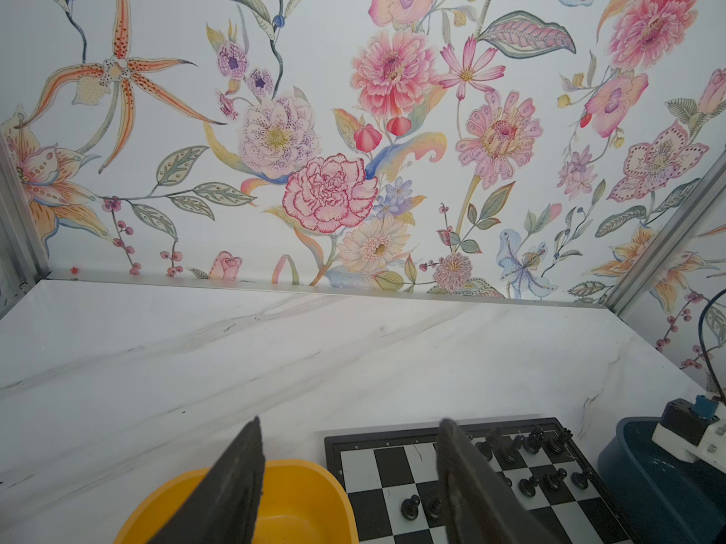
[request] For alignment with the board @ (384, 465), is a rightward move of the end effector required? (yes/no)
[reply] Yes.
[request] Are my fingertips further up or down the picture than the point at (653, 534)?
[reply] In the picture, the fingertips appear further up.
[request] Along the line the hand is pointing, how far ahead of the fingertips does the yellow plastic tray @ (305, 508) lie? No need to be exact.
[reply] Around 9 cm forward.
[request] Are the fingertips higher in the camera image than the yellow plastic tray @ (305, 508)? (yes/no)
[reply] Yes.
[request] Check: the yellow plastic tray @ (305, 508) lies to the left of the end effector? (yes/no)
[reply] Yes.
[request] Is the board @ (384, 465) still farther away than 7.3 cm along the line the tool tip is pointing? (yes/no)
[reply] Yes.
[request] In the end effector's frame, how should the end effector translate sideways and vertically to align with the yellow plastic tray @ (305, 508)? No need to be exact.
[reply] The gripper should go 4 cm left and 22 cm down.
